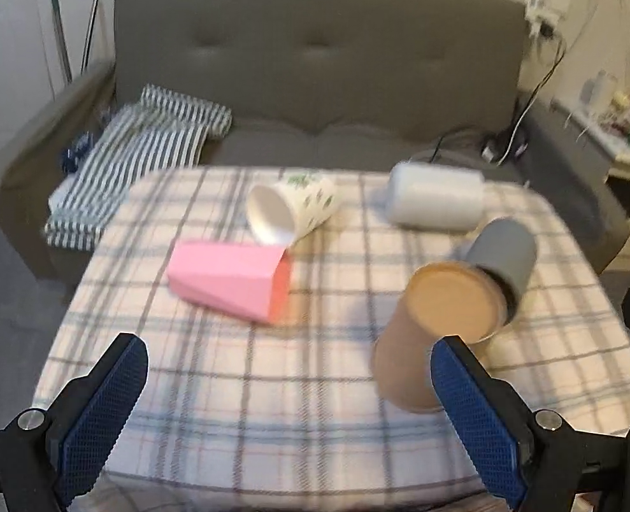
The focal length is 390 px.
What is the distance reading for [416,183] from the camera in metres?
0.402

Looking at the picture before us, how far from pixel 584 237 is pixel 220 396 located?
79.0 centimetres

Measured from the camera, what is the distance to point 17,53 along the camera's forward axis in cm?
95.7

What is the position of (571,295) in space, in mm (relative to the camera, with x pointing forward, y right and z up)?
(380, 296, -50)

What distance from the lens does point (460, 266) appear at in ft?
0.918

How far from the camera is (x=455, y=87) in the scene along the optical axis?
3.113 feet

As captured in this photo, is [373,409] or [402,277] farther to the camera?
[402,277]

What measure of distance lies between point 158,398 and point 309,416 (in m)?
0.116

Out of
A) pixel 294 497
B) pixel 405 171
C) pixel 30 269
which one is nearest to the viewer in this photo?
pixel 294 497

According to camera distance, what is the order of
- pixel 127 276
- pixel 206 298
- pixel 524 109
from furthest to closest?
pixel 524 109
pixel 127 276
pixel 206 298

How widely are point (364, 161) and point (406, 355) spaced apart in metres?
0.742

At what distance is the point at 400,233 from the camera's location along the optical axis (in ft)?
1.433

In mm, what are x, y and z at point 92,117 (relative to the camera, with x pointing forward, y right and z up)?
(899, -605, 374)

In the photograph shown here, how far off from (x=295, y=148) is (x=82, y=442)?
938 millimetres

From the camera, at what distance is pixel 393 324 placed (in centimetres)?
27.5

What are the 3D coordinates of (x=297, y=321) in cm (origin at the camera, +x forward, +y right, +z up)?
(33.9, -1.5, -5.8)

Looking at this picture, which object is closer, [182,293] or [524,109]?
[182,293]

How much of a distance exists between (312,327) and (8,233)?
2.546ft

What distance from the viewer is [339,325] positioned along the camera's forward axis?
0.341 metres

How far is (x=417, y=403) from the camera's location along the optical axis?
27.8 centimetres

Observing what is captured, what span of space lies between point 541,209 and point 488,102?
0.611 m

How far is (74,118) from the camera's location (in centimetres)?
82.8
